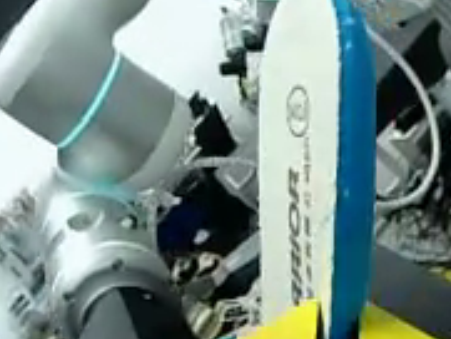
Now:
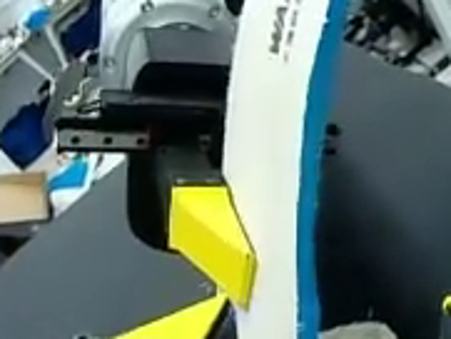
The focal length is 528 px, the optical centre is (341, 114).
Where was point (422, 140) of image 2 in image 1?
out of view
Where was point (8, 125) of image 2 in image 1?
hidden
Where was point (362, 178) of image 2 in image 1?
out of view
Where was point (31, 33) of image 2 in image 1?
hidden
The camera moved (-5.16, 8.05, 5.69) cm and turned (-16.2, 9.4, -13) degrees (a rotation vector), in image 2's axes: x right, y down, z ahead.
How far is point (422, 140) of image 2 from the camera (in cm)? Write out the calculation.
In image 1: out of view, so can't triangulate
Estimated depth ≈ 38.1 cm
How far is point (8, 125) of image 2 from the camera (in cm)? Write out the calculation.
In image 1: hidden, so can't triangulate
Estimated depth ≈ 372.9 cm
